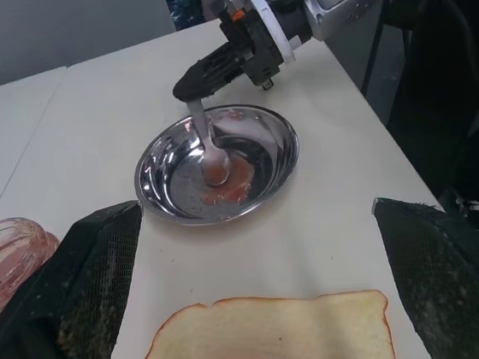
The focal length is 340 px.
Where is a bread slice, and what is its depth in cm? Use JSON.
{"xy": [327, 338], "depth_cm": 17.5}
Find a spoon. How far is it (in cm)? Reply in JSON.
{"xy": [215, 165], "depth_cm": 29.4}
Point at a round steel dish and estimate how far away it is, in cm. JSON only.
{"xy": [257, 135], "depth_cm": 29.5}
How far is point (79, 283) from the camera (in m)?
0.06
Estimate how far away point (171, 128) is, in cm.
31.2
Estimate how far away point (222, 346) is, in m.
0.18
